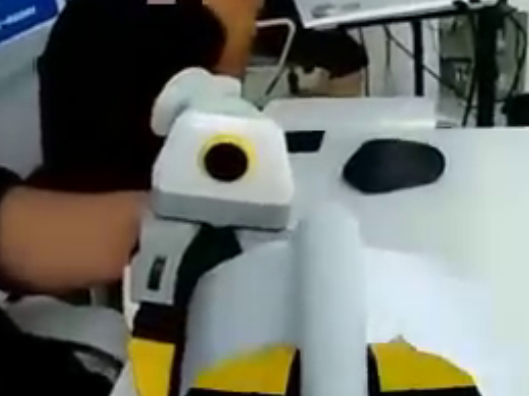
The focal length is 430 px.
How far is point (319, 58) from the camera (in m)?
1.82
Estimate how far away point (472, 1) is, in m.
0.51
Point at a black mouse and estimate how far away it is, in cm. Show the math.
Position in the image: (385, 166)
Edge pixels: (346, 166), (444, 166)
Size in the image = 444 - 346 = 98 px
Real size: about 9.9 cm
Distance = focal length * real size / size in the image = 430 * 9.9 / 98 = 43.4 cm
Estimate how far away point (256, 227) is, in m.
0.24
